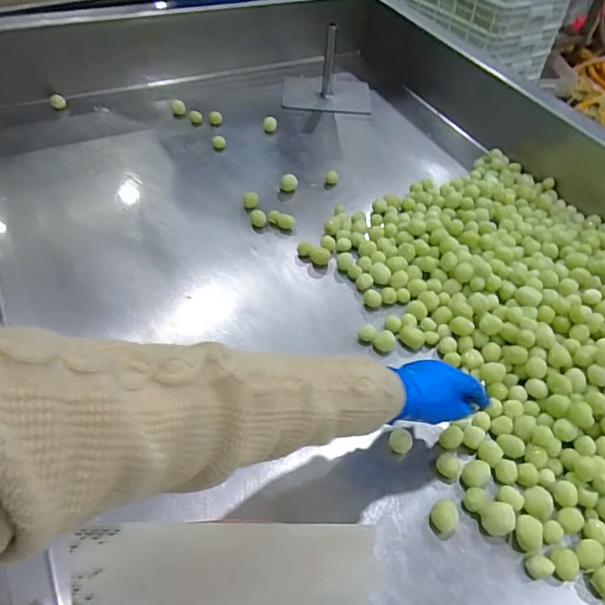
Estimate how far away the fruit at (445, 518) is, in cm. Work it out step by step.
Edges: (443, 499), (443, 537)
Physical span: about 4.5 cm
Span in pixels = 537 - 499 = 38 px
Focal length: about 470 px
Depth = focal length * physical span / span in pixels = 470 * 4.5 / 38 = 55.7 cm
